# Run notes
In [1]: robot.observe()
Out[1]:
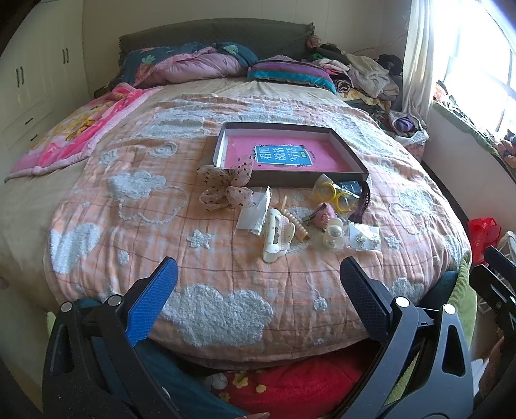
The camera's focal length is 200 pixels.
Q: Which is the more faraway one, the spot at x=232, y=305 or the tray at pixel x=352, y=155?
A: the tray at pixel x=352, y=155
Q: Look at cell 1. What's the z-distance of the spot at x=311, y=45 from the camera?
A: 1507 millimeters
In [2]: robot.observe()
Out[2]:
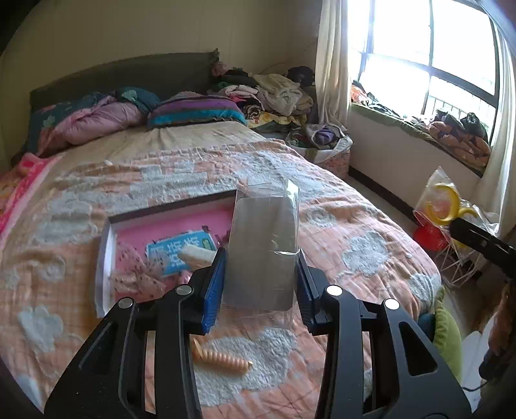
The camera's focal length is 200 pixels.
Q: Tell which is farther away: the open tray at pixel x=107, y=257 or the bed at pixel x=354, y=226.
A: the bed
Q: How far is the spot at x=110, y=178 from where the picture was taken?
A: 472 millimeters
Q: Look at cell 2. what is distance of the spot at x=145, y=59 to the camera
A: 1337 millimeters
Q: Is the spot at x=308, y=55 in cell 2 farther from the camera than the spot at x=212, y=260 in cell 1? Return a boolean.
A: true
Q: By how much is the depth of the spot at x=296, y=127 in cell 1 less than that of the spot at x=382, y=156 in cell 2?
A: 929 millimeters
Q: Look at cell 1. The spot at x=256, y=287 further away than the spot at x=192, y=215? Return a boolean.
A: false
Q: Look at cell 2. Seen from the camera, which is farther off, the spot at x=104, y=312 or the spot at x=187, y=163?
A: the spot at x=187, y=163
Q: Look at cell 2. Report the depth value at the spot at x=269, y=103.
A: 1596 millimeters
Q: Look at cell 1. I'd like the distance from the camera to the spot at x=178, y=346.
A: 204 millimeters
